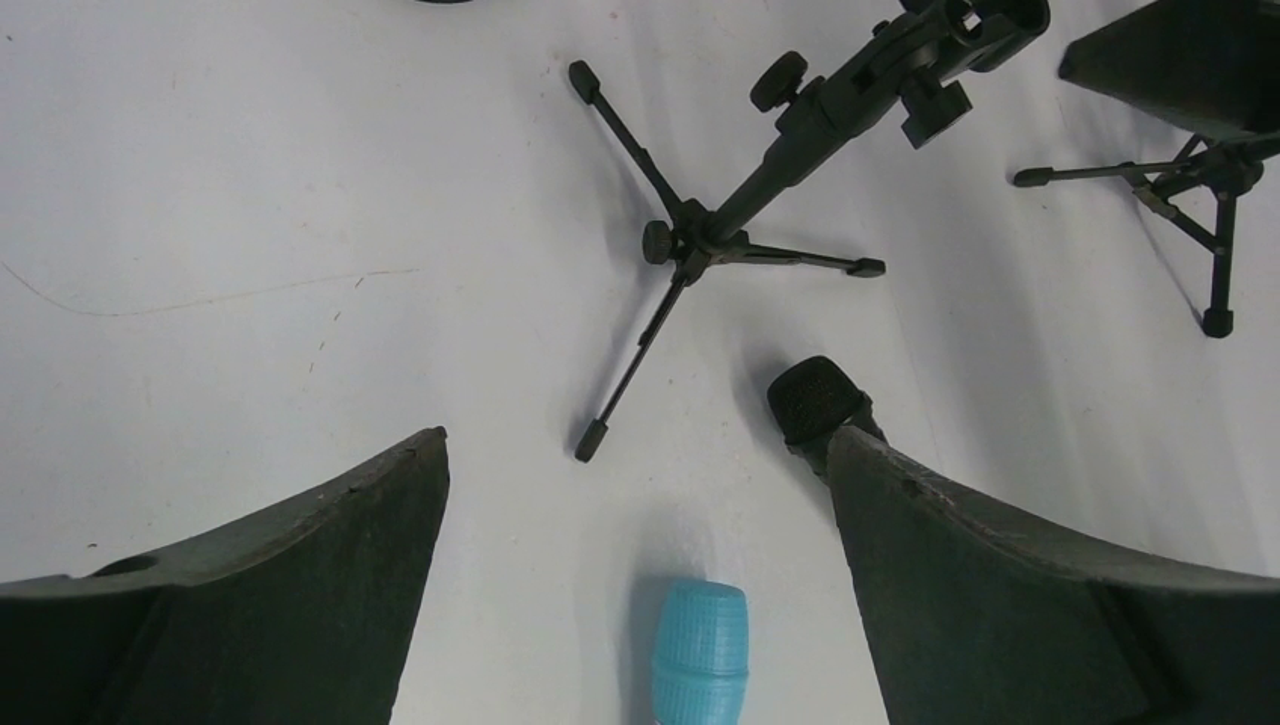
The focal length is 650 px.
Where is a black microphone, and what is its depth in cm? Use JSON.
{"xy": [820, 404], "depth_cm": 32.4}
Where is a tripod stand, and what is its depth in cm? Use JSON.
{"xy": [1224, 169], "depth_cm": 41.7}
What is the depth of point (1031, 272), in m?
0.435
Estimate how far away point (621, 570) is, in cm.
32.2
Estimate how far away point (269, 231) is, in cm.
30.3
